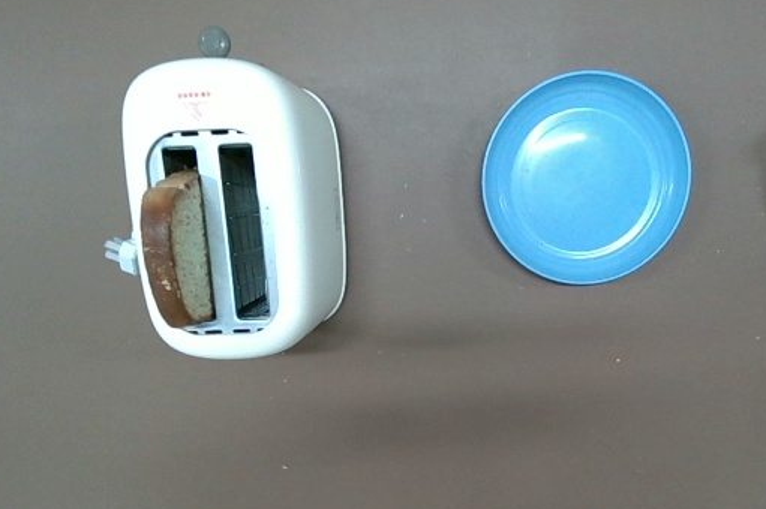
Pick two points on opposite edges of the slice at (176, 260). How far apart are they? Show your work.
True size ≈ 9.9 cm
Opposite edges: (167, 179), (184, 325)
Size in pixels = √((184 − 167)² + (325 − 179)²) = 147 px
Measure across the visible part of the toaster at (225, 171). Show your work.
True size ≈ 21.6 cm
Opposite edges: (225, 59), (225, 358)
Size in pixels = 358 − 59 = 299 px
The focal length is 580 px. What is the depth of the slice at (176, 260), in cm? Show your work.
Depth = focal length × true size ÷ size in pixels = 580 × 9.9 ÷ 147 = 39.1 cm
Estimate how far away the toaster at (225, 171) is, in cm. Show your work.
Depth = focal length × true size ÷ size in pixels = 580 × 21.6 ÷ 299 = 41.9 cm
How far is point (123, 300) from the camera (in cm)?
60.2
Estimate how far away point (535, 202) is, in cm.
56.6
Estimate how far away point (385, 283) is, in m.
0.594
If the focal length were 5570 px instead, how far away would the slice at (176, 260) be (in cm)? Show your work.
Depth = focal length × true size ÷ size in pixels = 5570 × 9.9 ÷ 147 = 375.1 cm
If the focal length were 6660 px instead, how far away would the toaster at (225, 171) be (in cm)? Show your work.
Depth = focal length × true size ÷ size in pixels = 6660 × 21.6 ÷ 299 = 481.1 cm
